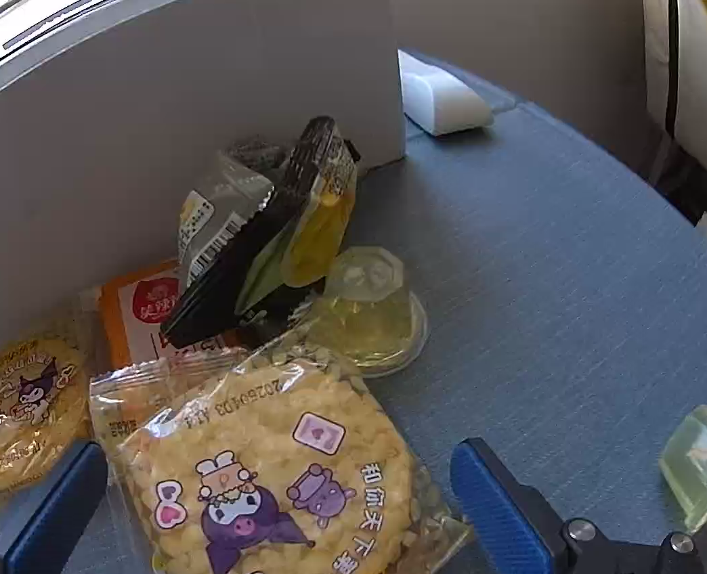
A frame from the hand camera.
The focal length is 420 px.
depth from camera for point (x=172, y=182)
Roughly 7 in
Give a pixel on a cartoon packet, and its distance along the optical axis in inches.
(x=270, y=496), 4 in
